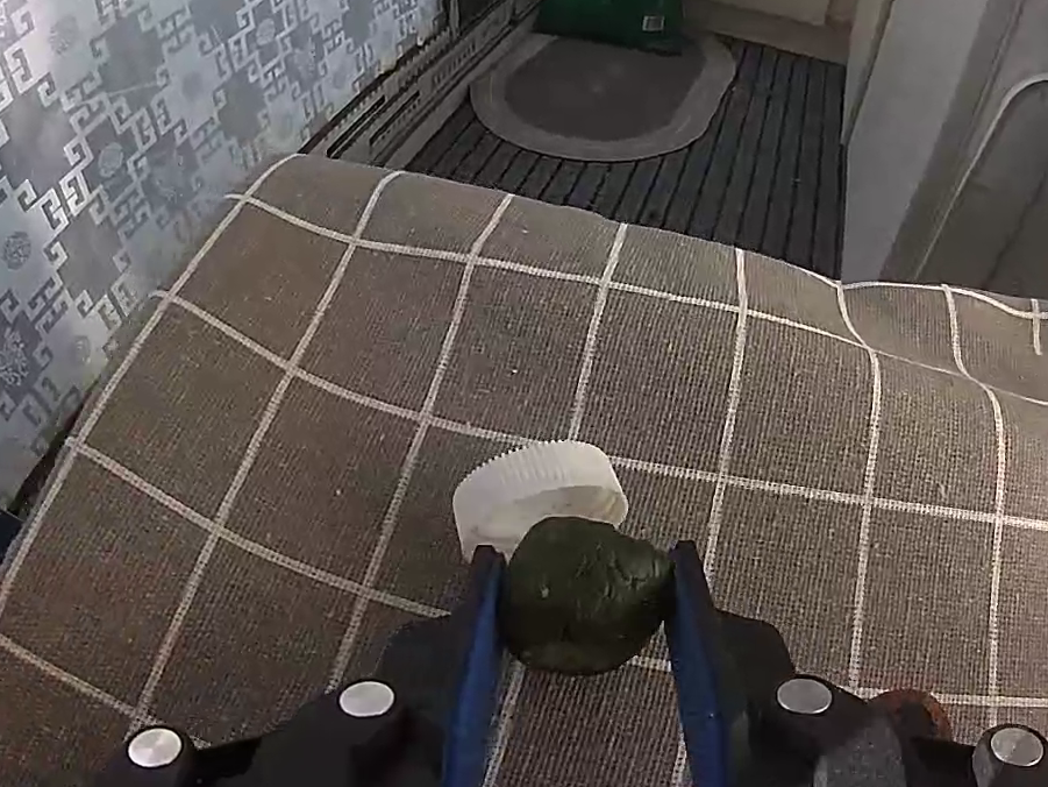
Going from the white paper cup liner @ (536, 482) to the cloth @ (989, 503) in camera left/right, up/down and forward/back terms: 3.9 inches right, 0.4 inches down and 0.8 inches forward.
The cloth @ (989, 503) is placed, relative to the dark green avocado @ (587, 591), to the right in this shot.
